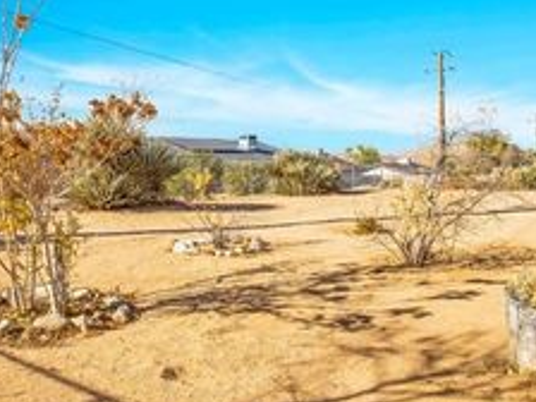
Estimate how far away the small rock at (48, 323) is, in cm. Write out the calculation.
Endpoints: (32, 323), (69, 321)
True span ≈ 28.8 cm
Span in pixels = √((69 − 32)² + (323 − 321)²) = 37 px
Focal length ≈ 640 px
Depth = focal length × true span ÷ span in pixels = 640 × 28.8 ÷ 37 = 498.2 cm
